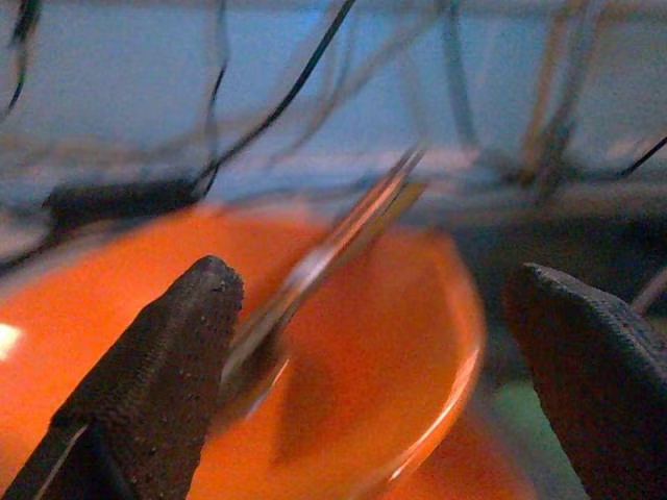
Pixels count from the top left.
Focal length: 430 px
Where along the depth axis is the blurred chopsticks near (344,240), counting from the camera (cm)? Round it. Around 23 cm.
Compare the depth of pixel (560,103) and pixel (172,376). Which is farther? Pixel (560,103).
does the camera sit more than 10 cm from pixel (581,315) No.
